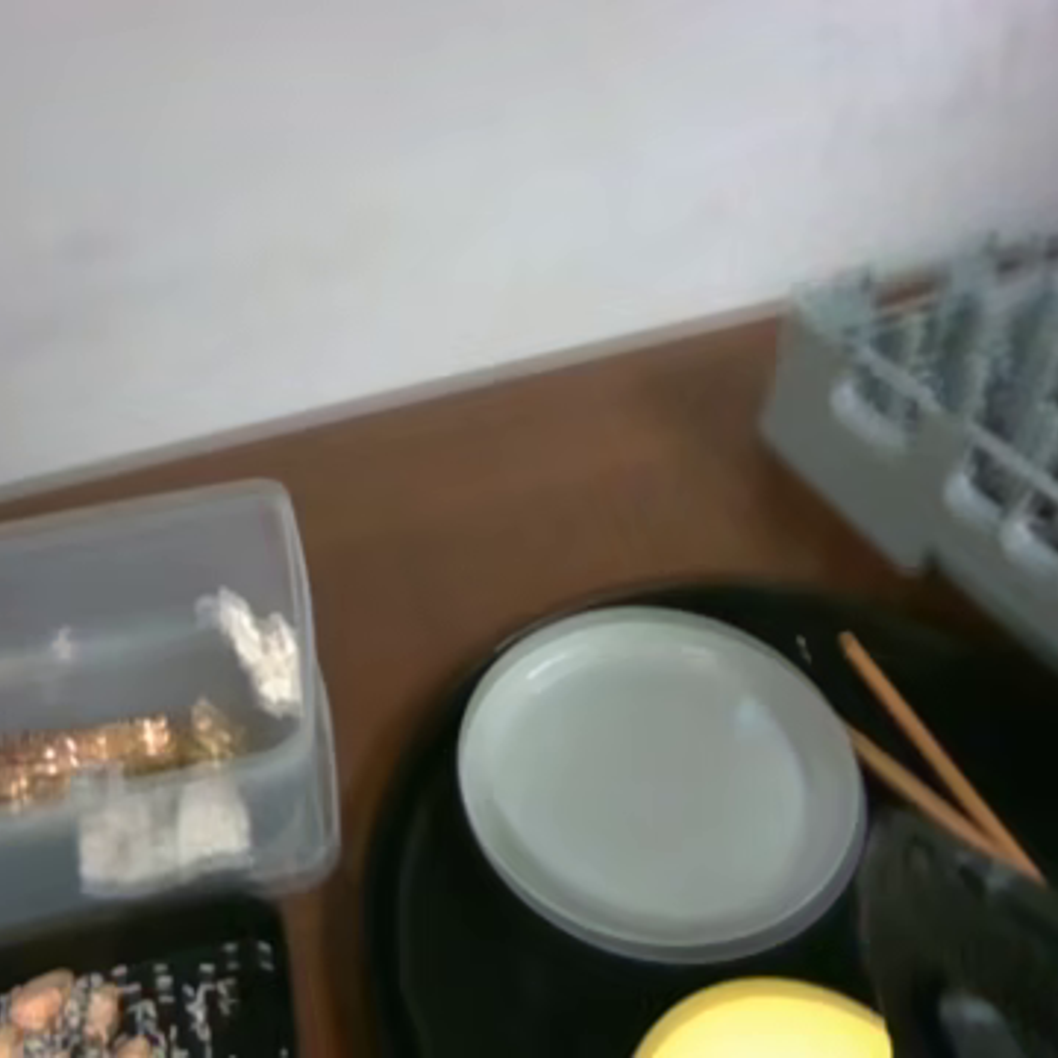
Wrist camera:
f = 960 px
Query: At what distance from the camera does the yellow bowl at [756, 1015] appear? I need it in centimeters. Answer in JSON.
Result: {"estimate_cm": 35.2}
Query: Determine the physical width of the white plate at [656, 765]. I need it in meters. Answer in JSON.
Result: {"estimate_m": 0.186}
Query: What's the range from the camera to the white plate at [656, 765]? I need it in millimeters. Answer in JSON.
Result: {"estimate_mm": 480}
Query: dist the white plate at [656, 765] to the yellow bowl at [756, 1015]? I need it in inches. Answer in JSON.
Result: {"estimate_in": 5.6}
